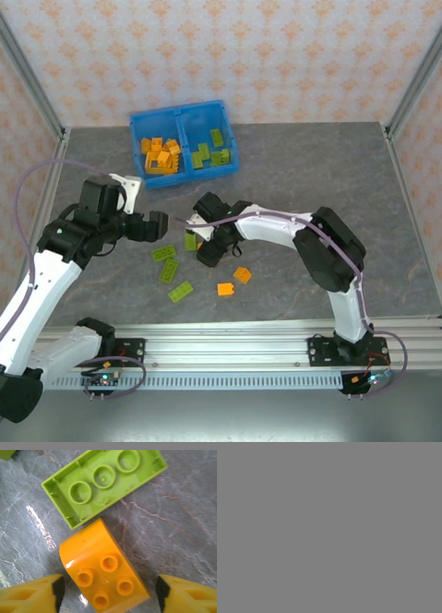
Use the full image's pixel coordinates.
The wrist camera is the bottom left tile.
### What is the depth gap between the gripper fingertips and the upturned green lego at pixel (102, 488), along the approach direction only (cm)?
About 1.5 cm

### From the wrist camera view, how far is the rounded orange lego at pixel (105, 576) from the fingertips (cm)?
About 2.2 cm

